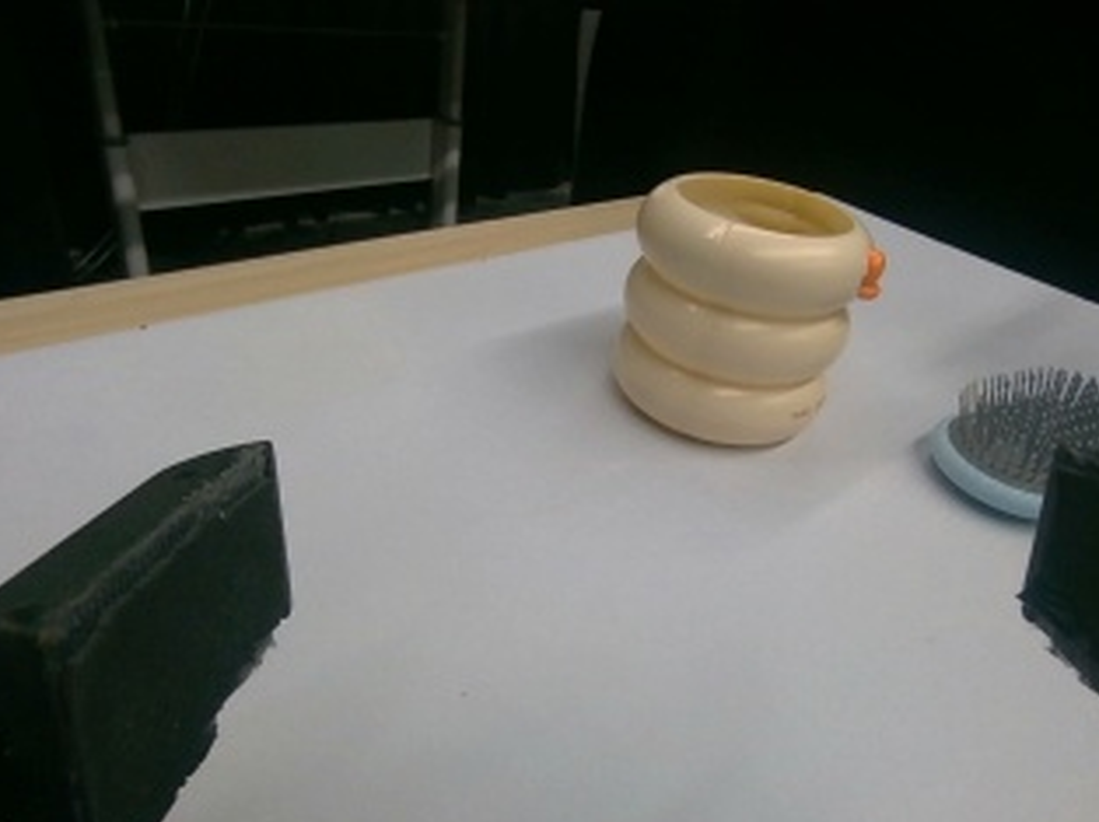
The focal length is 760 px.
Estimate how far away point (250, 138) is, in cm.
155.1
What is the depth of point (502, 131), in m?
2.351
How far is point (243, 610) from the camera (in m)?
0.076
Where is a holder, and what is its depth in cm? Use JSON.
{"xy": [747, 306], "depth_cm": 30.2}
